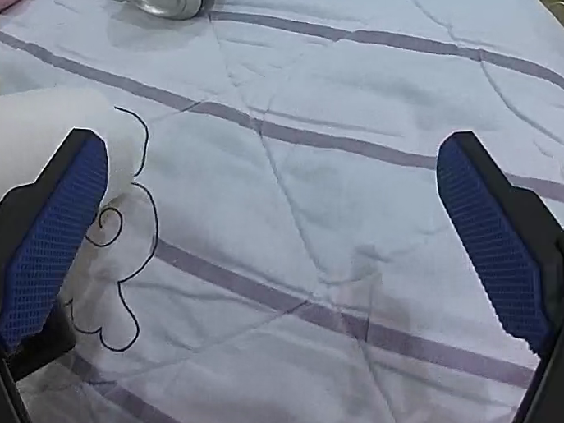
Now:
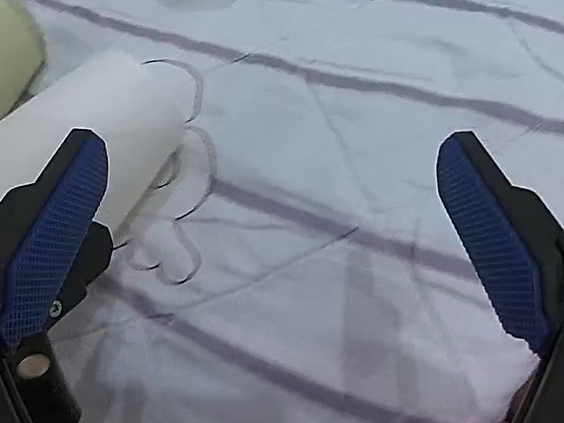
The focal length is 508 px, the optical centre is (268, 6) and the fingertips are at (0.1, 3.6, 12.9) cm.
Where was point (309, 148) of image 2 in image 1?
[258, 210]
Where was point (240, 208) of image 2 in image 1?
[183, 274]
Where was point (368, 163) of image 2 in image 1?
[320, 230]
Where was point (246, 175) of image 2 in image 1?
[191, 238]
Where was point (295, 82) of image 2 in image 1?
[247, 135]
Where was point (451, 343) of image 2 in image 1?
out of view
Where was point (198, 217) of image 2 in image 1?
[140, 281]
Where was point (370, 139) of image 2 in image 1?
[324, 201]
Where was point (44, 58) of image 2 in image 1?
out of view
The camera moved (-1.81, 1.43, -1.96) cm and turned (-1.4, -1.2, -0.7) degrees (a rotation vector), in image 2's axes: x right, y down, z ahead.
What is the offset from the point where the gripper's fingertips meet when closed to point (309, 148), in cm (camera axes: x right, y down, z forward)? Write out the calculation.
Match in image 1: (258, 210)
Lens distortion: too large to triangulate
Estimated depth ≈ 20.3 cm
Right of the camera = (x - centre x) * depth / focal length = (309 - 268) * 20.3 / 508 = 1.6 cm
Down from the camera = (y - centre y) * depth / focal length = (148 - 6) * 20.3 / 508 = 5.7 cm
From the fingertips = (right, down, depth) - fingertips = (1.6, 5.7, 20.3) - (0.1, 3.6, 12.9) = (1.5, 2.1, 7.4) cm
Between the fingers? no
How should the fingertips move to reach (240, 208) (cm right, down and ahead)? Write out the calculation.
Match in image 1: (183, 274)
Lens distortion: too large to triangulate
Estimated depth ≈ 19.0 cm
Right of the camera ≈ -1.1 cm
Down from the camera ≈ 8.0 cm
From the fingertips = (right, down, depth) - fingertips = (-1.1, 8.0, 19.0) - (0.1, 3.6, 12.9) = (-1.2, 4.4, 6.1) cm
Between the fingers? no
